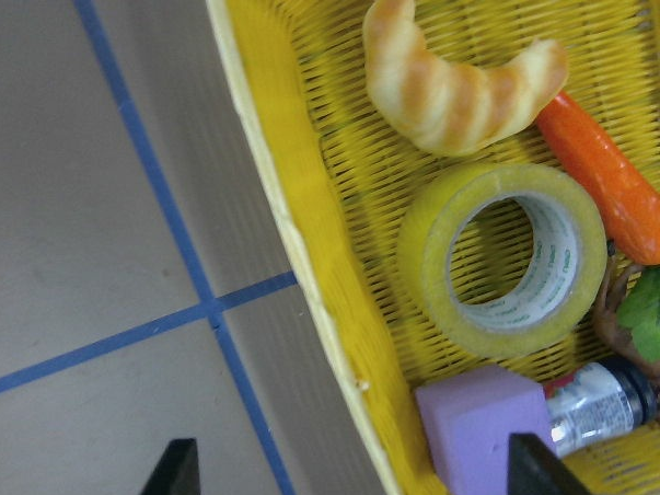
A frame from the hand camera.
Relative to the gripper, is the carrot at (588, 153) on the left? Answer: No
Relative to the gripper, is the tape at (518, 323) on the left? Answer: No
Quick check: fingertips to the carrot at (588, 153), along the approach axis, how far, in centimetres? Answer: Around 15.7 centimetres
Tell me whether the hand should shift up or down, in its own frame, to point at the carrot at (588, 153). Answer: Up
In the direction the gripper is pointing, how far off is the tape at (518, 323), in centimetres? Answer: Around 14.5 centimetres
